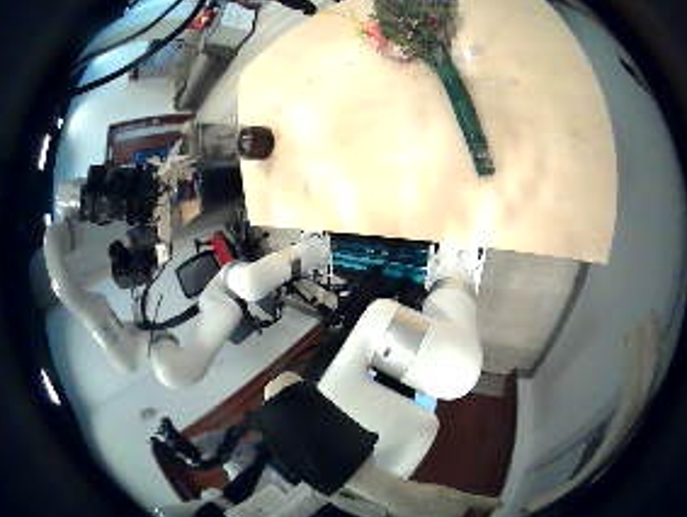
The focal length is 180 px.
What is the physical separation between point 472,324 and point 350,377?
176 mm

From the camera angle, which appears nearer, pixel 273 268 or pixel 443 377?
pixel 443 377

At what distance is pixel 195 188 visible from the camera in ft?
3.533

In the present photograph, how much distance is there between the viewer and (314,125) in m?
0.436

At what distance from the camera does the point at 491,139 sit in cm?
23.4

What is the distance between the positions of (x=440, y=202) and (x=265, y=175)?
1.998 ft

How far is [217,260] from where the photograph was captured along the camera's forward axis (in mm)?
2012

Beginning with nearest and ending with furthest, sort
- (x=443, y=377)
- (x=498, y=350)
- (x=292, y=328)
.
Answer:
(x=443, y=377) < (x=498, y=350) < (x=292, y=328)

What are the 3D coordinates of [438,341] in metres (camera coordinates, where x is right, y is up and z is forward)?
(0.105, -0.095, 0.182)

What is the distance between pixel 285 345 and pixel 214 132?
5.711 ft

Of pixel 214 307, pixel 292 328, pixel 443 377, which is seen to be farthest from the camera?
pixel 292 328

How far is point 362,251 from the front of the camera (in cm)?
56.8

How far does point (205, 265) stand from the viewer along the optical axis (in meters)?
1.904

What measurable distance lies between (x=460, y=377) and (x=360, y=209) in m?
0.406

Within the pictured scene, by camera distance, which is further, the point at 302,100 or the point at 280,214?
the point at 280,214

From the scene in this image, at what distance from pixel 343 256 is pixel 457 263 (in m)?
0.357

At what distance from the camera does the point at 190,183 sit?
1.065 m

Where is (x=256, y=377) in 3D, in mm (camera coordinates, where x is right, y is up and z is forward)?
(-735, -1001, 1297)

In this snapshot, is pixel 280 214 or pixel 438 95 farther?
pixel 280 214

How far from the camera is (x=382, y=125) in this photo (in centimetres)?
34.3

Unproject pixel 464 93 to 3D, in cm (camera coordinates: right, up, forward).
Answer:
(21.3, 29.0, 20.1)

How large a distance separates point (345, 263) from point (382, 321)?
1.377 ft

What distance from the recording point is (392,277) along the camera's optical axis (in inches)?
21.12
